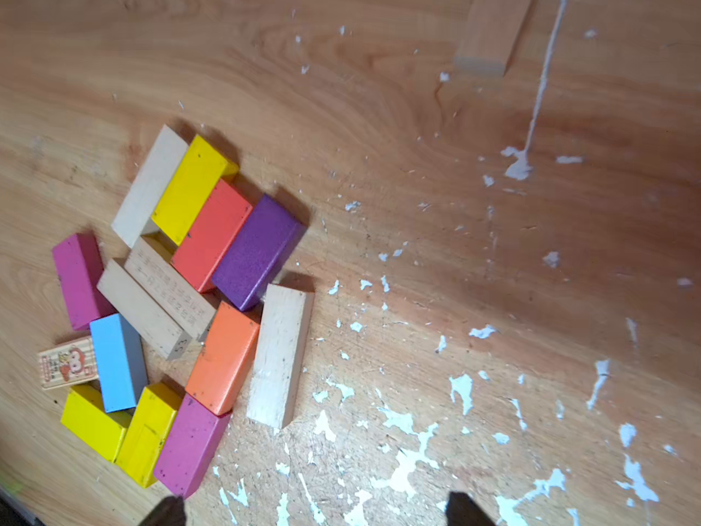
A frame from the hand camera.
In the camera's image, would moving the plain wood block @ (289,304) straight to the left head it toward the blue block @ (115,338)?
Yes
Is the plain wooden block @ (187,306) closer to the right or left edge of the photo?
Left
Held up as a printed transparency and seen from its reverse side, which side of the blue block @ (115,338) would the plain wood block @ (289,304) be on, right or left?
Left
Which way should the gripper drift, left or right, to steer clear of the plain wooden block @ (187,306)?
Right
